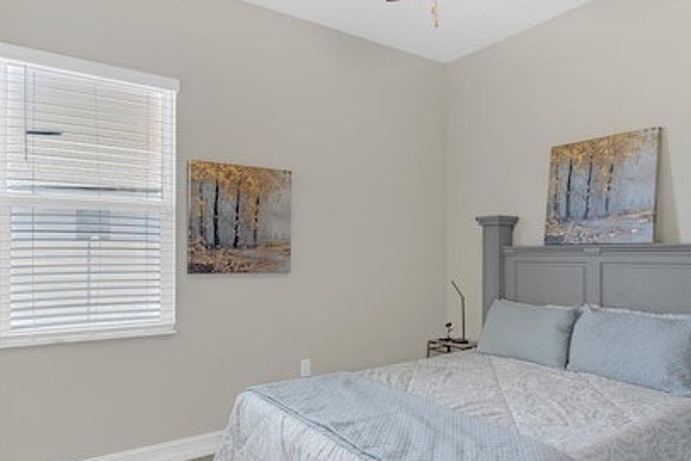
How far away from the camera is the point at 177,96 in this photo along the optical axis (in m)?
3.27

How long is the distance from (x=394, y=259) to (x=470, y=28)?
180 cm

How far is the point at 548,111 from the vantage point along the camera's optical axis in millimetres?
3669

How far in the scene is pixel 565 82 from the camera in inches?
140

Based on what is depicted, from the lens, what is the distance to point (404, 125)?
4260mm

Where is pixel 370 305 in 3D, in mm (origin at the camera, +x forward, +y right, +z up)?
(4002, 199, -581)

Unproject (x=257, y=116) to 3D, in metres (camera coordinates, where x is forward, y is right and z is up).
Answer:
(3.55, -0.57, 0.75)

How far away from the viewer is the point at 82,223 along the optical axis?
9.78 ft

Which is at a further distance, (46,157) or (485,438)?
(46,157)

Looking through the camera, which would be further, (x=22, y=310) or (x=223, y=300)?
(x=223, y=300)

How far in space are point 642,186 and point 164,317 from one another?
2.95m

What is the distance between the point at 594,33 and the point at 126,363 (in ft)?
11.6

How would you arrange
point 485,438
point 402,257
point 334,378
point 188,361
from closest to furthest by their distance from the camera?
point 485,438 < point 334,378 < point 188,361 < point 402,257

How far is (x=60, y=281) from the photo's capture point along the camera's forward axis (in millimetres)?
2902

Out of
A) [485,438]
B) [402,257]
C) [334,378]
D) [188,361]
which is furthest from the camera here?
[402,257]

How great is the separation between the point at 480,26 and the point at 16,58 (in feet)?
9.47

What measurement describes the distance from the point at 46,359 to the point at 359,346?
6.64ft

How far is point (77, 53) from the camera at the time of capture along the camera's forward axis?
9.79 feet

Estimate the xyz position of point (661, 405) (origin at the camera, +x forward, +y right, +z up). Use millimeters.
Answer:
(2203, 1393, -773)

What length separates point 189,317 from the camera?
3.25 meters

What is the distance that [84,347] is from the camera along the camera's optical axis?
293 centimetres

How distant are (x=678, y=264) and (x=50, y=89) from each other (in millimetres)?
3547

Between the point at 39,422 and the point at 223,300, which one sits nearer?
the point at 39,422
